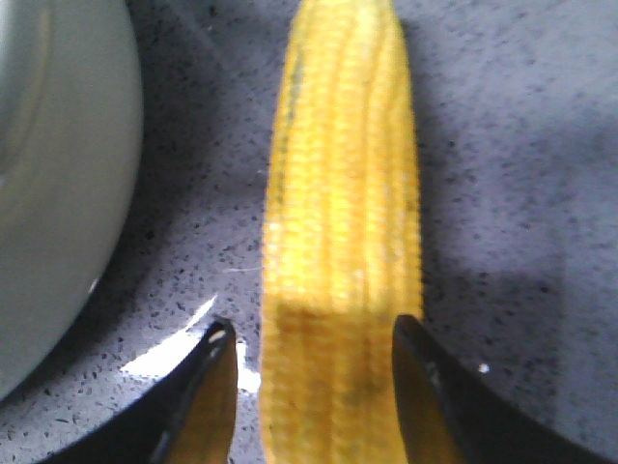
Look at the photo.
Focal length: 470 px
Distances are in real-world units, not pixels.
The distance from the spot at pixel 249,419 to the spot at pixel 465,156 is 0.12 meters.
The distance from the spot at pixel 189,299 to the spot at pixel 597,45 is 0.18 meters.
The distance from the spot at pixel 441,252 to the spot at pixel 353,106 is 0.07 meters.
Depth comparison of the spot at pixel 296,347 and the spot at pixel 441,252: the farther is the spot at pixel 441,252.
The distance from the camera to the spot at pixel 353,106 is 0.14 meters.
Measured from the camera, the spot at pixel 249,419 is 0.17 meters away.
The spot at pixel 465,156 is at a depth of 0.18 meters.
